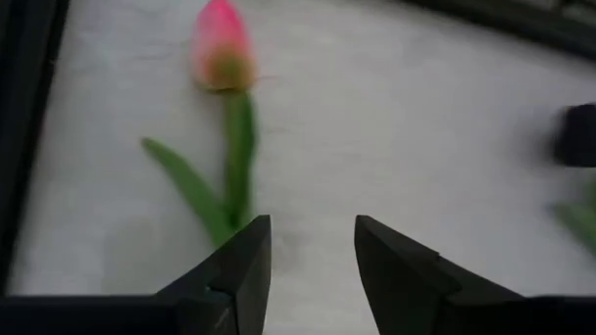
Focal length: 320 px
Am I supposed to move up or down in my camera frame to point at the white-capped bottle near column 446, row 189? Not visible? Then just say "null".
null
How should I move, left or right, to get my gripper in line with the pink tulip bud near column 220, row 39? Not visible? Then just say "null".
left
